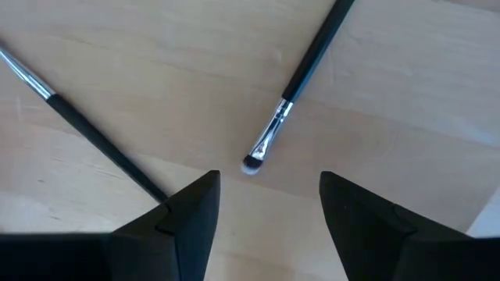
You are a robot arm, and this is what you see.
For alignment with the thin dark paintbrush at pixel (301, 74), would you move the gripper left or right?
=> Right.
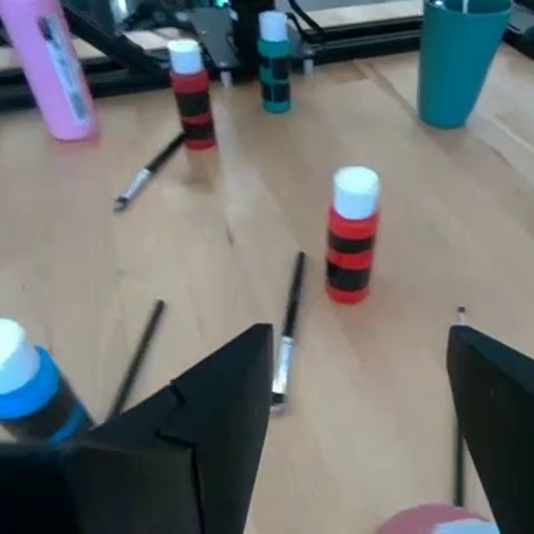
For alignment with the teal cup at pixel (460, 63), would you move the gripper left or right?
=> Right.
